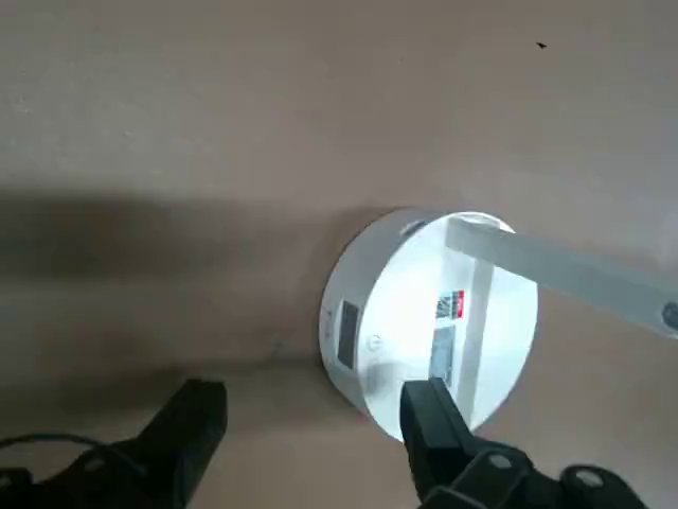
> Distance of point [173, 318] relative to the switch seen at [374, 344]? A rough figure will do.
about 8 centimeters
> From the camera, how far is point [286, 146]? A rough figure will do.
about 18 centimeters
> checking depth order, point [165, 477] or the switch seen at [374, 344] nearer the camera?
point [165, 477]
